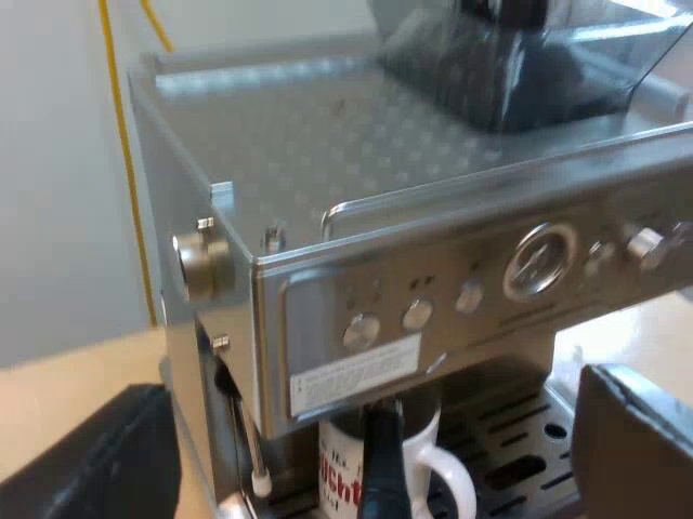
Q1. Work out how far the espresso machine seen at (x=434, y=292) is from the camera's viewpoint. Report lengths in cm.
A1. I'd estimate 31 cm.

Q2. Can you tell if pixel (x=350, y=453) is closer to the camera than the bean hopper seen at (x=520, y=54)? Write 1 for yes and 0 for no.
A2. 0

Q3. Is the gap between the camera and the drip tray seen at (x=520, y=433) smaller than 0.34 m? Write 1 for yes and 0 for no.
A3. 0

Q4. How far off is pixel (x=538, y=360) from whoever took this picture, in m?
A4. The camera is 0.59 m from pixel (x=538, y=360).

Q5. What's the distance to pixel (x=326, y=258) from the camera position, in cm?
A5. Somewhere near 26 cm.

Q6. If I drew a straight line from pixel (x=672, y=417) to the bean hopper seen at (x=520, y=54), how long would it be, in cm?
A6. 28 cm

